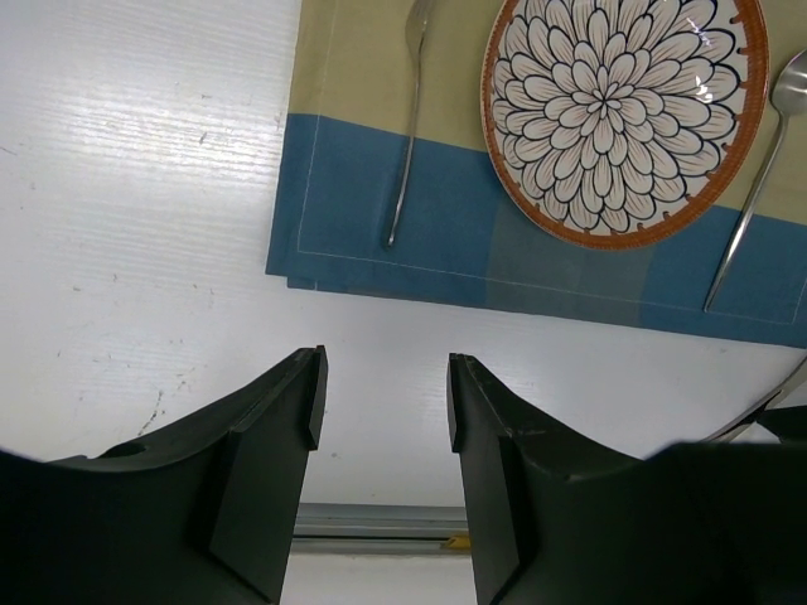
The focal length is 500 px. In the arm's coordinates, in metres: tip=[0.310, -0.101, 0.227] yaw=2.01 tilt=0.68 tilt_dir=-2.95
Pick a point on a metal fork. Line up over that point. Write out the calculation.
Metal fork: at (412, 32)
Spot straight below the gripper: (338, 263)
Gap right in the picture ≈ 0.050 m
Gap up in the picture ≈ 0.152 m
Picture right, in the arm's axes = (cos(yaw), sin(yaw)) = (cos(2.01), sin(2.01)) = (-0.425, 0.905)
Picture up, in the arm's axes = (-sin(yaw), cos(yaw)) = (-0.905, -0.425)
Move = gap right * picture right + gap up * picture up = 0.050 * (-0.425, 0.905) + 0.152 * (-0.905, -0.425) = (-0.159, -0.019) m
Goal = tip + move = (0.310, -0.101) + (-0.159, -0.019) = (0.151, -0.120) m
Distance to move = sqrt((-0.159)^2 + (-0.019)^2) = 0.160 m
Lined up already (within 0.02 m)? 0.160 >= 0.02, so no
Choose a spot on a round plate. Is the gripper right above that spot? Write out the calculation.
Round plate: at (623, 106)
Spot straight below the gripper: (338, 263)
Gap right in the picture ≈ 0.205 m
Gap up in the picture ≈ 0.111 m
Picture right, in the arm's axes = (cos(yaw), sin(yaw)) = (cos(2.01), sin(2.01)) = (-0.425, 0.905)
Picture up, in the arm's axes = (-sin(yaw), cos(yaw)) = (-0.905, -0.425)
Move = gap right * picture right + gap up * picture up = 0.205 * (-0.425, 0.905) + 0.111 * (-0.905, -0.425) = (-0.188, 0.138) m
Goal = tip + move = (0.310, -0.101) + (-0.188, 0.138) = (0.122, 0.037) m
Distance to move = sqrt((-0.188)^2 + 0.138^2) = 0.233 m
Lined up (within 0.02 m)? 0.233 >= 0.02, so no
